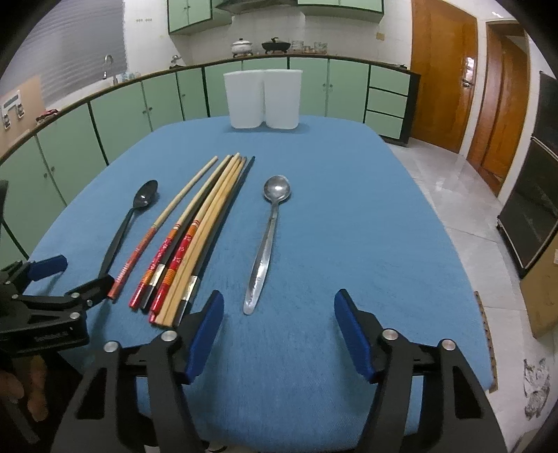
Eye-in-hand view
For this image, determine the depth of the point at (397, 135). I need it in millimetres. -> 1653 mm
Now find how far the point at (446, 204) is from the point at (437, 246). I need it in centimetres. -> 131.7 cm
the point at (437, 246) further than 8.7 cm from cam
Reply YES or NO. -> YES
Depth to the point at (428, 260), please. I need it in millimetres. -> 157 mm
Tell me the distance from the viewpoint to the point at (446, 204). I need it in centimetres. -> 106.5 cm
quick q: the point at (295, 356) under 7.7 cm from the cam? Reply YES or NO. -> NO
